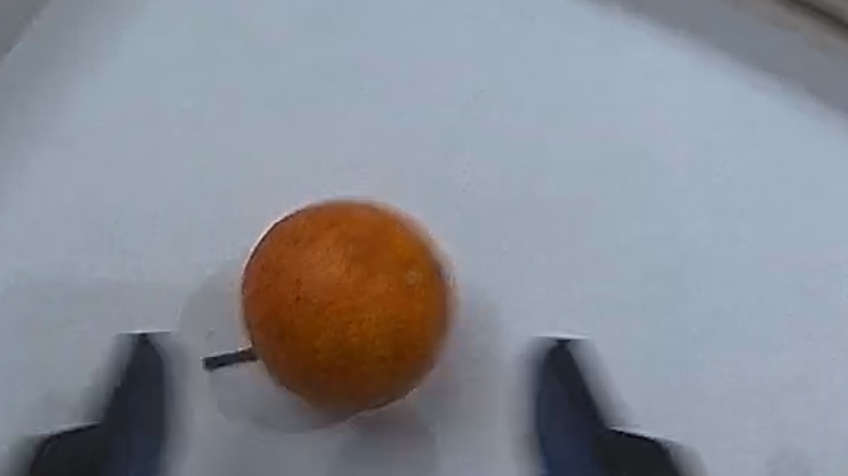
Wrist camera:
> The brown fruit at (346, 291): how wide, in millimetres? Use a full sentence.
The true width of the brown fruit at (346, 291) is 30 mm.
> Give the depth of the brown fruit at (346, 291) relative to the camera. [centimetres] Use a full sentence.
The brown fruit at (346, 291) is at a depth of 12.6 cm.
